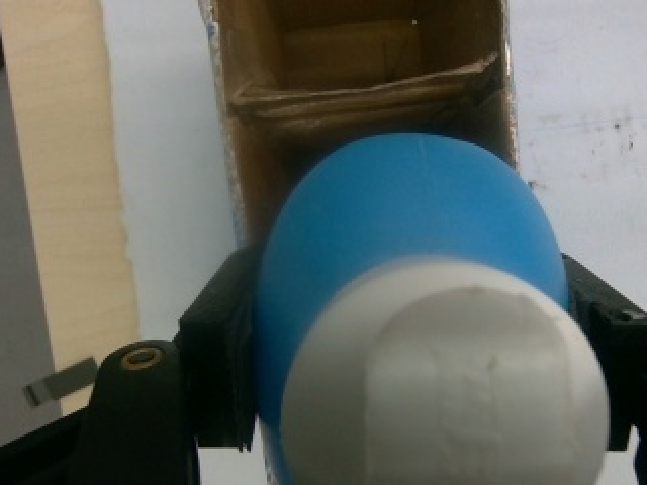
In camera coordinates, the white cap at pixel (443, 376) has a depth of 2.0 in.
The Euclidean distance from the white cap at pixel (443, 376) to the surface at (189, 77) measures 13.3 in.
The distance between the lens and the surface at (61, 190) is 14.2 in.
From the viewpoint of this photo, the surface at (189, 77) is 13.2 in away.
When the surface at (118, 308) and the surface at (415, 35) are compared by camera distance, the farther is the surface at (118, 308).
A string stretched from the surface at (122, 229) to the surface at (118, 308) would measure 2.5 in.
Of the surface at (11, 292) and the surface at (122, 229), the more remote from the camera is the surface at (11, 292).
